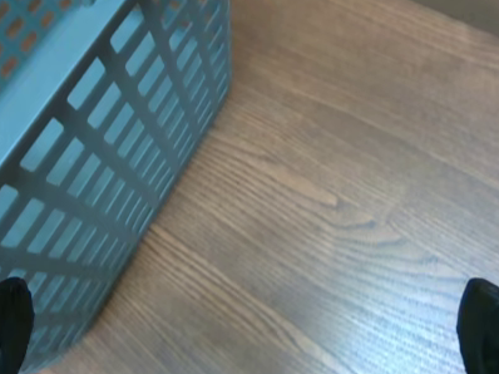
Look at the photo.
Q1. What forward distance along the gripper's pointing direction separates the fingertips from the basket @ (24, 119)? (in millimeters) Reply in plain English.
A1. The remaining forward travel before the fingers are even with the basket @ (24, 119) is 72 millimeters.

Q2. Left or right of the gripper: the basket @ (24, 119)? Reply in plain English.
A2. With respect to the fingers, the basket @ (24, 119) is located on the left.

